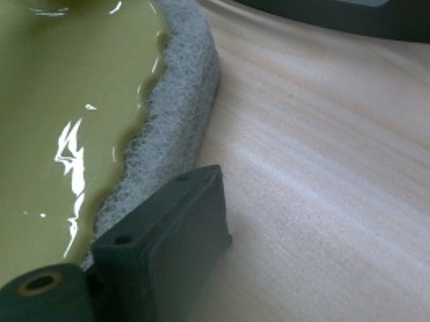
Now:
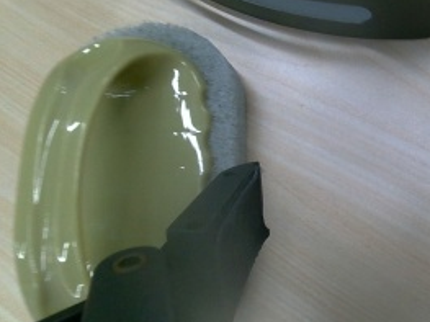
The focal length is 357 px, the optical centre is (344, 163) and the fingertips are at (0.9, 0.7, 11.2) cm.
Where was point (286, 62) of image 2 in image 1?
[279, 51]
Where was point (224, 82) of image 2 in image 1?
[195, 33]
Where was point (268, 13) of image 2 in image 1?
out of view
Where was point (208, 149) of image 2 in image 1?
[146, 101]
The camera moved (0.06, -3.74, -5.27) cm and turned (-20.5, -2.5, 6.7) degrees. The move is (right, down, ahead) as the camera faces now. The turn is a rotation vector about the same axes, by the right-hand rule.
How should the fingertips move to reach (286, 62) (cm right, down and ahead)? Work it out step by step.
In image 1: (279, 51)
Lens distortion: small
Without the rotation = (279, 51) rotated by (20.5, 2.5, -6.7) degrees = (260, -103)
Parallax in y = -103 - 62 = -165 px
Pixels from centre = -103 - 163 = -266 px
Depth = (focal length * move down - pixels from centre * move ahead) / parallax = (357 * (-3.74) - (-266) * (-5.27)) / (-165) = (-1335.18 - 1401.82) / (-165) = -2737 / (-165) = 16.6 cm
Right of the camera = (x - centre x) * depth / focal length = (286 - 344) * 16.6 / 357 = -2.7 cm
Down from the camera = (y - centre y) * depth / focal length = (62 - 163) * 16.6 / 357 = -4.7 cm
From the fingertips = (right, down, depth) - fingertips = (-2.7, -4.7, 16.6) - (0.9, 0.7, 11.2) = (-3.6, -5.4, 5.4) cm
Between the fingers? no
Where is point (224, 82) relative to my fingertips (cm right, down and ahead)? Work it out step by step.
In image 1: (195, 33)
Lens distortion: small
Without the rotation = (195, 33) rotated by (20.5, 2.5, -6.7) degrees = (158, -113)
Parallax in y = -113 - 82 = -195 px
Pixels from centre = -113 - 163 = -276 px
Depth = (focal length * move down - pixels from centre * move ahead) / parallax = (357 * (-3.74) - (-276) * (-5.27)) / (-195) = (-1335.18 - 1454.52) / (-195) = -2789.7 / (-195) = 14.3 cm
Right of the camera = (x - centre x) * depth / focal length = (224 - 344) * 14.3 / 357 = -4.8 cm
Down from the camera = (y - centre y) * depth / focal length = (82 - 163) * 14.3 / 357 = -3.2 cm
From the fingertips = (right, down, depth) - fingertips = (-4.8, -3.2, 14.3) - (0.9, 0.7, 11.2) = (-5.7, -3.9, 3.1) cm
Between the fingers? no
